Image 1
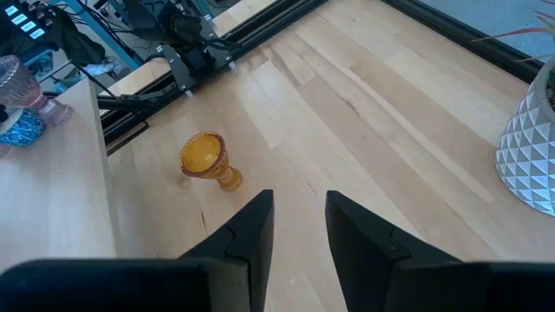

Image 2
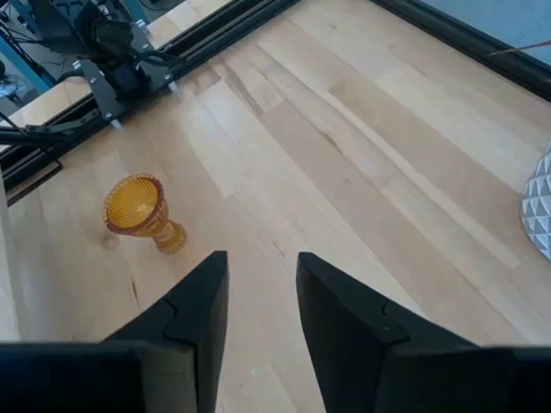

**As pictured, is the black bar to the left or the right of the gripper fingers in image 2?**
Right.

